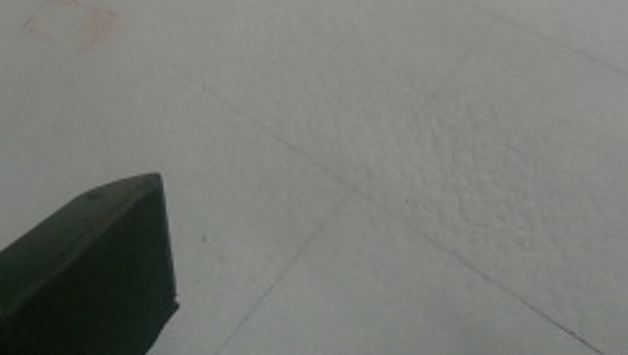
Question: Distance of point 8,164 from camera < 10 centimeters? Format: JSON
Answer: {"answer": false}

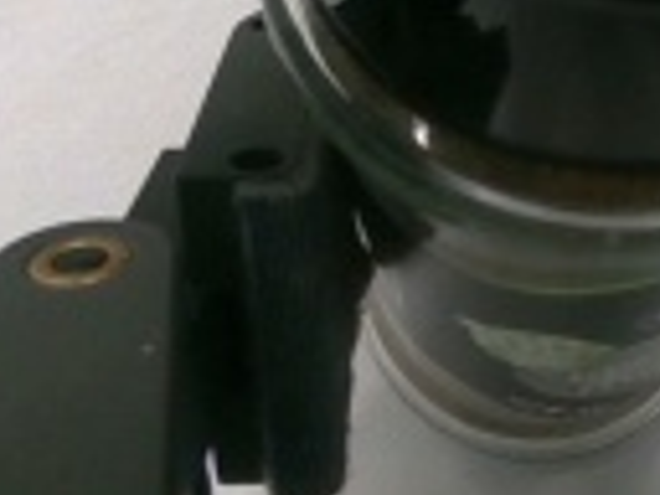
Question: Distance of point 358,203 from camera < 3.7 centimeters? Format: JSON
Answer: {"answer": false}

